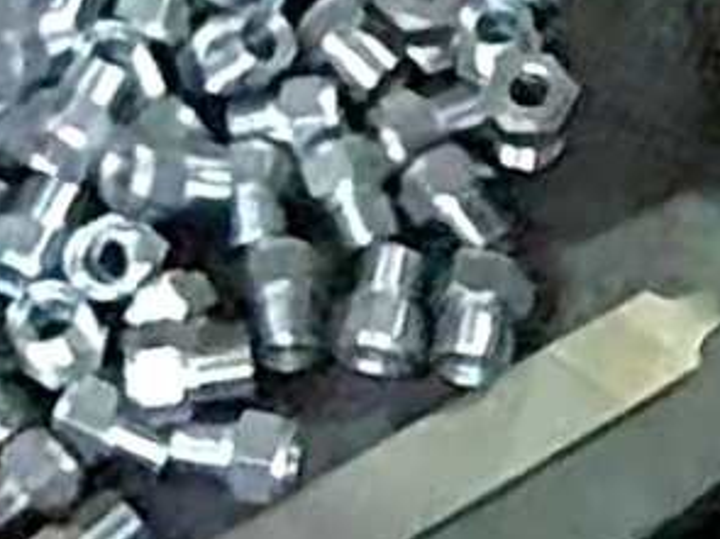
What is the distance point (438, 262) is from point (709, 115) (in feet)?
0.281

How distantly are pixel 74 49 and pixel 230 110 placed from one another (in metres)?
0.043

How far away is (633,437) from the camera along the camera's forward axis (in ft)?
1.457

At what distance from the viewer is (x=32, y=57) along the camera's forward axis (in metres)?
0.469

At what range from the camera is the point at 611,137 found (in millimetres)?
476

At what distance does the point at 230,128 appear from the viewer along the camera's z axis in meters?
0.474

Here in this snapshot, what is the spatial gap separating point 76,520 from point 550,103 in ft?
0.499

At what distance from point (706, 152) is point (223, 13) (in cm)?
13.1

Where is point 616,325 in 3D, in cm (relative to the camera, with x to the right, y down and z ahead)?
(6.3, 1.4, 45.1)

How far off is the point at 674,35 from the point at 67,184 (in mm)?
163

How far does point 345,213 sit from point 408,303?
32 millimetres

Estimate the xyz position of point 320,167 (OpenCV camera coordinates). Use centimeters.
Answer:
(-1.0, -2.6, 46.5)

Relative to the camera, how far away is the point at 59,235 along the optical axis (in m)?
0.447

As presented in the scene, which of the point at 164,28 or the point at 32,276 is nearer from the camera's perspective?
the point at 32,276

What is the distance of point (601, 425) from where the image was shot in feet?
1.460

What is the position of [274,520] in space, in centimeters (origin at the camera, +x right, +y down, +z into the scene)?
(-2.0, 5.9, 43.5)

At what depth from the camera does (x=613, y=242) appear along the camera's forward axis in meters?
0.467

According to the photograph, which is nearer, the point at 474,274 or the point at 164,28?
the point at 474,274

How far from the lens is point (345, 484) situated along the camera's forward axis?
1.441 feet

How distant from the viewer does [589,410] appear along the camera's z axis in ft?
1.461
